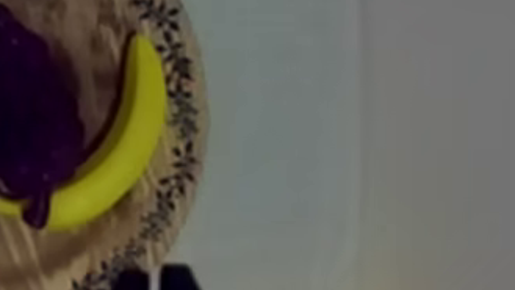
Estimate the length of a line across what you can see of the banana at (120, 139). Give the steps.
Real size ~ 11.7 cm
Edges: (77, 224), (161, 61)
Apparent size = sqrt((161 - 77)**2 + (224 - 61)**2) = 183 px
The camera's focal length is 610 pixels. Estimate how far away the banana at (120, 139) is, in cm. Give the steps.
Depth = focal length * real size / apparent size = 610 * 11.7 / 183 = 39.0 cm
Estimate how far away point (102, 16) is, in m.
0.400
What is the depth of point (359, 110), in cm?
53.3
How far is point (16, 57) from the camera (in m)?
0.339
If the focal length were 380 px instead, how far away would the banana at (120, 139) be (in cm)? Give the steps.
Depth = focal length * real size / apparent size = 380 * 11.7 / 183 = 24.3 cm
